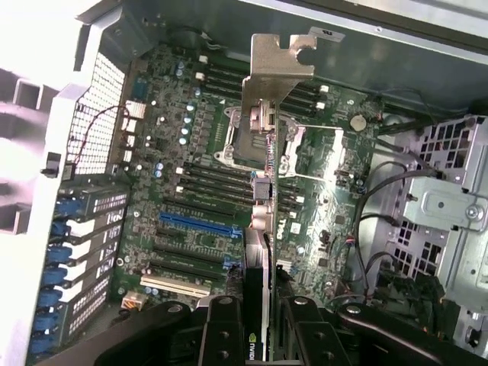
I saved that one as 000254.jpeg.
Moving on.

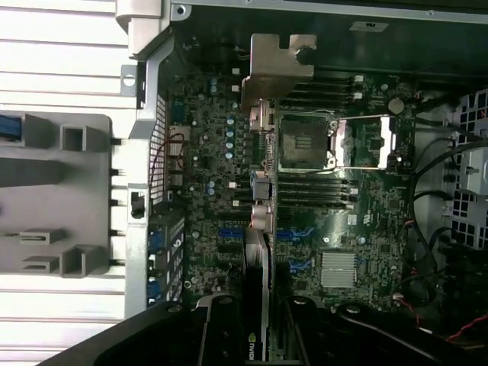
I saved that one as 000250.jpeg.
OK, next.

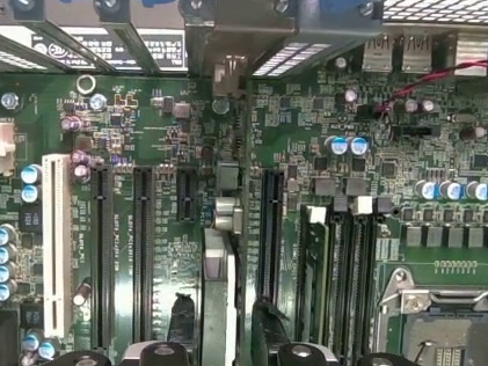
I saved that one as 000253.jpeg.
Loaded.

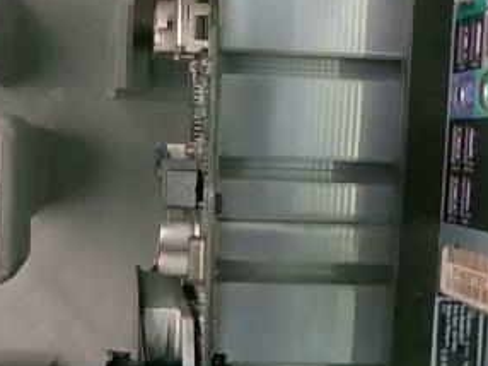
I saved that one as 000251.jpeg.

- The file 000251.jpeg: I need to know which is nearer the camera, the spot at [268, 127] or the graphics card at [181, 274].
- the graphics card at [181, 274]
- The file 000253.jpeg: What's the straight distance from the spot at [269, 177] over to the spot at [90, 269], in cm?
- ~9.7 cm
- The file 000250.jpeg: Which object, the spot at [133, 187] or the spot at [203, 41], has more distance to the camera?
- the spot at [203, 41]
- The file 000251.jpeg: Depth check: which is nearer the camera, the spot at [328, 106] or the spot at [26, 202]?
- the spot at [26, 202]
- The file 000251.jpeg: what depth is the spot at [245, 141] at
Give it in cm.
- ~25.8 cm
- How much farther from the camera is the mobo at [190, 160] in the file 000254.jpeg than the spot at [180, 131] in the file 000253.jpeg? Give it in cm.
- 15.4 cm
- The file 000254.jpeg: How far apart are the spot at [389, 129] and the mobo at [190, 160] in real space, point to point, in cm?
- ~25.6 cm
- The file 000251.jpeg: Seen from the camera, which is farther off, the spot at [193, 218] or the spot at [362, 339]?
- the spot at [362, 339]
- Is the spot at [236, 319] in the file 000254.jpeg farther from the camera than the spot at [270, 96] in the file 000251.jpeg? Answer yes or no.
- no
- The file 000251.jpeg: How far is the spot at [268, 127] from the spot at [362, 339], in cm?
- ~9.0 cm
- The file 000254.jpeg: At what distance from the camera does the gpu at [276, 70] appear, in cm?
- ~11.1 cm
